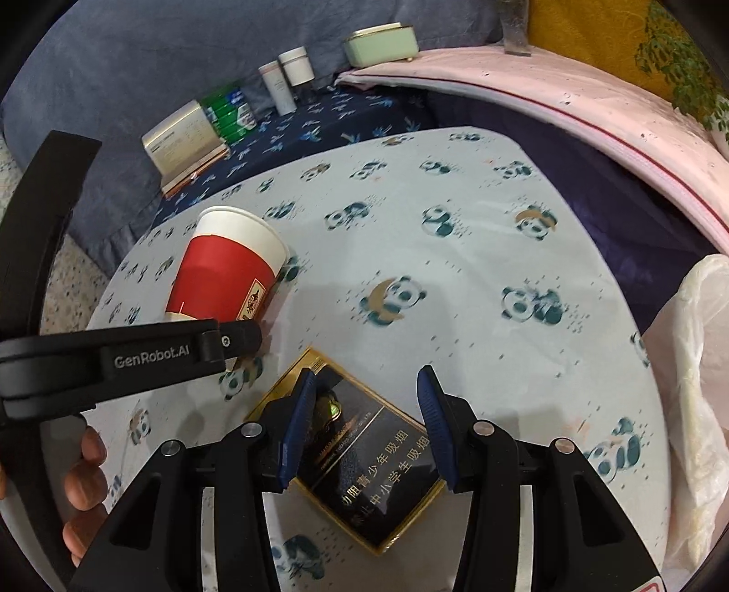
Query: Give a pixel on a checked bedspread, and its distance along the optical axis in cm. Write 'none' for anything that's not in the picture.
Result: none
Query: Where in the image can you see any cup? Write 'none' for anything that's not in the picture.
Result: x=223, y=270
Query: Check whether the distance from the camera to pixel x=552, y=443 is below 3 centimeters. (yes/no)
Result: No.
Query: Let me know the depth of pixel x=372, y=504. Measure in cm. Reply in plain English.
Result: From where the picture was taken, pixel x=372, y=504 is about 9.4 centimeters away.
